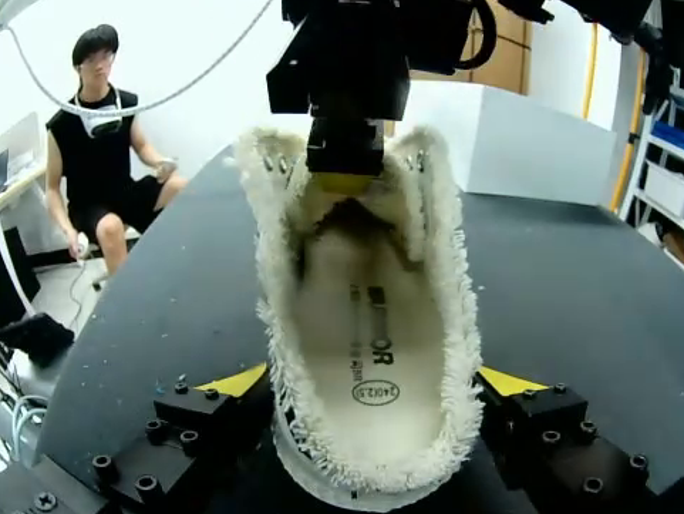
**How far from the camera would you say the spot at [538, 185] is?
1) 67.4 inches 2) 146.8 inches 3) 14.2 inches 4) 30.9 inches**
3)

**Please tell me the depth of the spot at [627, 235] as seen from the camera.
1) 25.4 inches 2) 11.5 inches 3) 17.1 inches**
2)

**I'd like to know the distance between the spot at [555, 77] and the spot at [229, 308].
1) 79.9 inches 2) 159.6 inches**
1)

